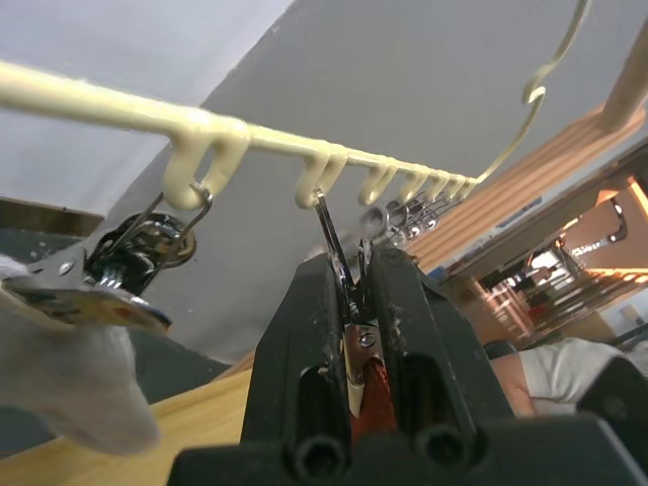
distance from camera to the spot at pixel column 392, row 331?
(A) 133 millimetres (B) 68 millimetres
B

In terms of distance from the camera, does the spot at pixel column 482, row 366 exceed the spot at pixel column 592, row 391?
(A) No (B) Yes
A

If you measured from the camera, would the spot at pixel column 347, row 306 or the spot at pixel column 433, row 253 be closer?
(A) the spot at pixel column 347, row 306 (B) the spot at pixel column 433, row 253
A

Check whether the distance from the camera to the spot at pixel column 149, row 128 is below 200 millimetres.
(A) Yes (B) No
A

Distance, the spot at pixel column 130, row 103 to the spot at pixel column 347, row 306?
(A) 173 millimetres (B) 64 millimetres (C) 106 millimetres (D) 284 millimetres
B

